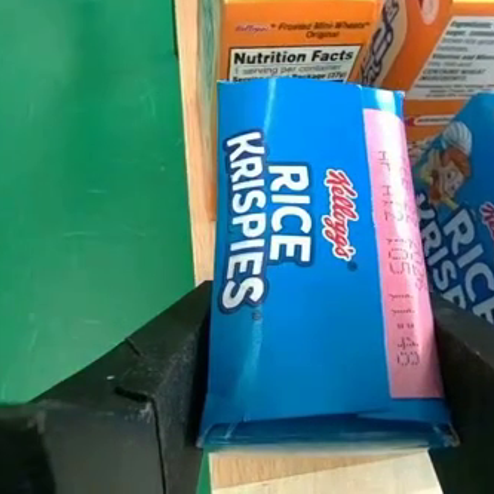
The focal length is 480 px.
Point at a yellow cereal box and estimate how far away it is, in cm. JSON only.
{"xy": [291, 11], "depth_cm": 11.5}
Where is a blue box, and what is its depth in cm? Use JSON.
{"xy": [327, 376], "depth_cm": 7.4}
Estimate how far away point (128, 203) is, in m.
0.377
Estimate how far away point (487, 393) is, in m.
0.068
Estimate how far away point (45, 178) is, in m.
0.376
